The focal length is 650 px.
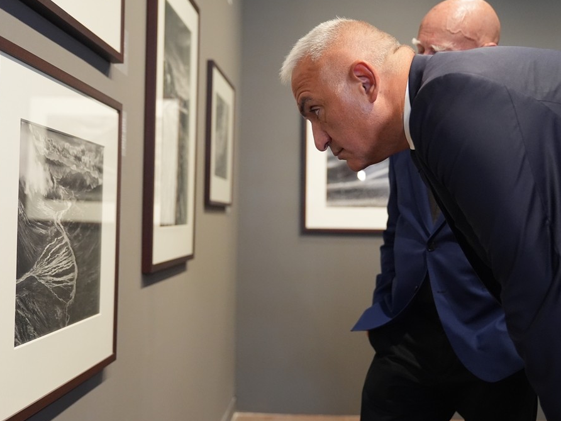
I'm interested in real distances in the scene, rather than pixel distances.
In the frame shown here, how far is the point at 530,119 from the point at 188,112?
6.57ft

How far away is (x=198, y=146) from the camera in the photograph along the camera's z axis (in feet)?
10.2

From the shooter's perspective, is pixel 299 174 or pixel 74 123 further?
pixel 299 174

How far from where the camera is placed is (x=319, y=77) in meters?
1.26

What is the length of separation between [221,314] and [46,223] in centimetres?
254

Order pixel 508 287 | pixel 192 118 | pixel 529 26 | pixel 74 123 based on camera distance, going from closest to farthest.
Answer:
pixel 508 287 → pixel 74 123 → pixel 192 118 → pixel 529 26

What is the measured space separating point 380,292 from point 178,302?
0.92m

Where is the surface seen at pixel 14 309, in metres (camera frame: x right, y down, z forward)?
(-0.51, 0.19, 1.21)

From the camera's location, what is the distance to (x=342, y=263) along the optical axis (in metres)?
4.38

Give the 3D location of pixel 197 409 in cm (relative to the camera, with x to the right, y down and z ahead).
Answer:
(-41, 97, 316)

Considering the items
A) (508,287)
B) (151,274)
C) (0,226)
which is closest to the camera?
(508,287)

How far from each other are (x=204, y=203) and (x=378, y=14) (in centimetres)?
200

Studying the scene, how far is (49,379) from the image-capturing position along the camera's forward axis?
1382 millimetres

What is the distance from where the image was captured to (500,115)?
92cm

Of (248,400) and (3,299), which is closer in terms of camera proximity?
(3,299)

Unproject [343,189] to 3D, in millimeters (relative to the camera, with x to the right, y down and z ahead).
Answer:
(421, -139, 4376)

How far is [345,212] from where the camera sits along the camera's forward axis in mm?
4375

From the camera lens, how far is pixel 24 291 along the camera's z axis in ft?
4.14

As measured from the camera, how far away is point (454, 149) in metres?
0.93

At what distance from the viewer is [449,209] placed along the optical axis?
115 cm

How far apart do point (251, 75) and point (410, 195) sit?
251cm

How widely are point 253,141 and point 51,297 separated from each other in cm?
312

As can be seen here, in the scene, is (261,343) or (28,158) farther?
(261,343)
